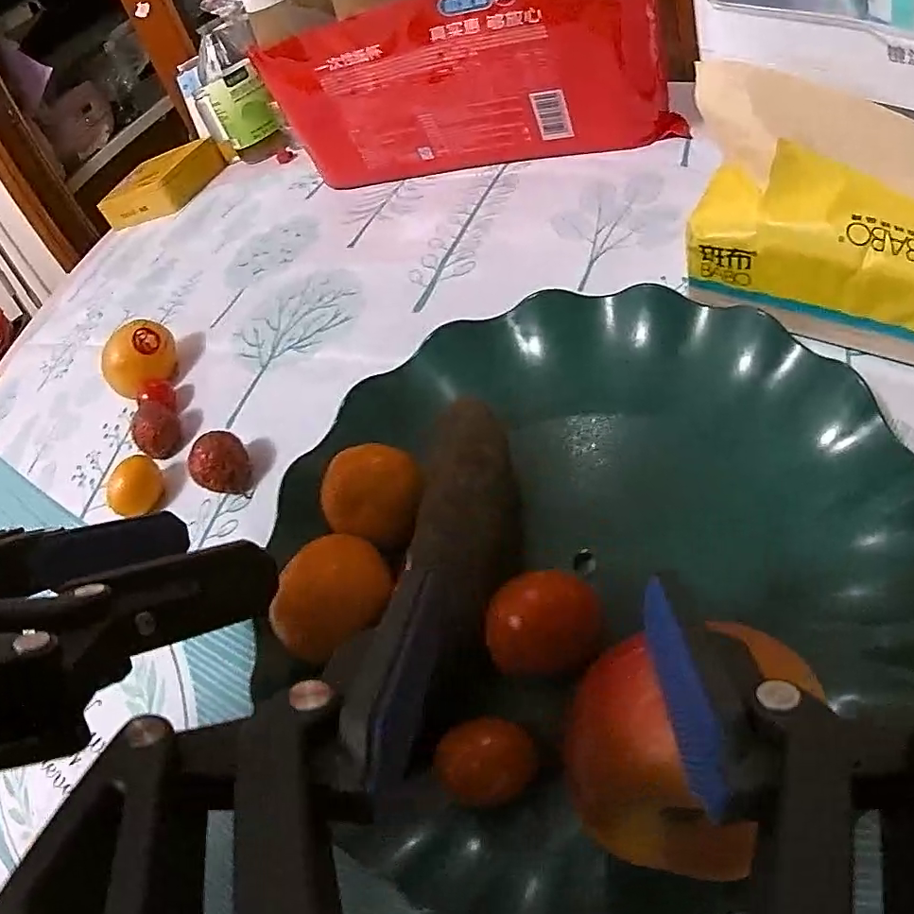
Q1. If the two vertical halves of the frame changed places, would the red apple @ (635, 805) be found to the left of the centre line?
Options: yes | no
A1. yes

Q2. When the small orange @ (336, 583) is spotted after the tomato @ (541, 617) during a straight side-to-side glance across the photo, toward which side, left or right, is the glance moving?
Options: right | left
A2. left

Q3. If I want to set a napkin beside the small orange @ (336, 583) on the side away from the tomato @ (541, 617), which side of the small orange @ (336, 583) is that in the image, left or right?
Options: left | right
A3. left

Q4. Does the dark green plate @ (678, 434) appear somewhere other than left of the photo's centre?
Options: no | yes
A4. yes

Q5. Calling sorted(objects, key=lambda o: o.y) on pixel coordinates with y pointing down, which is last, the tomato @ (541, 617) or the red apple?
Options: the red apple | the tomato
A5. the red apple

Q6. A rope from the camera is just long enough to reach the small orange @ (336, 583). Would it reach the red apple too?
Options: yes | no
A6. yes

